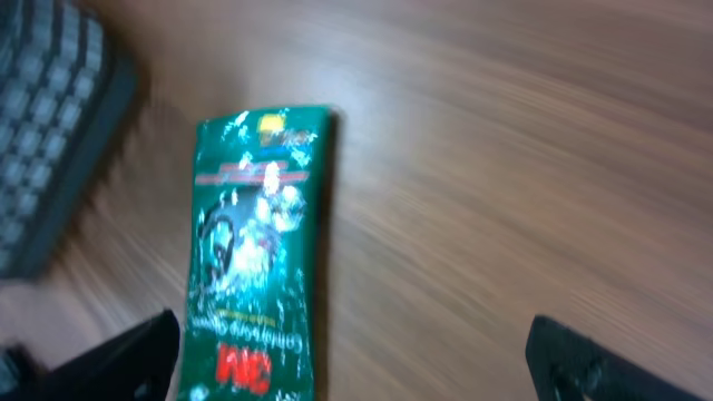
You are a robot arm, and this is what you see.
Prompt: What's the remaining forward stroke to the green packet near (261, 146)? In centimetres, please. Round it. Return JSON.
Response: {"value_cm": 22}

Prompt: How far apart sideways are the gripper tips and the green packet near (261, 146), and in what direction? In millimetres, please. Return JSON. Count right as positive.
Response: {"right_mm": -78}

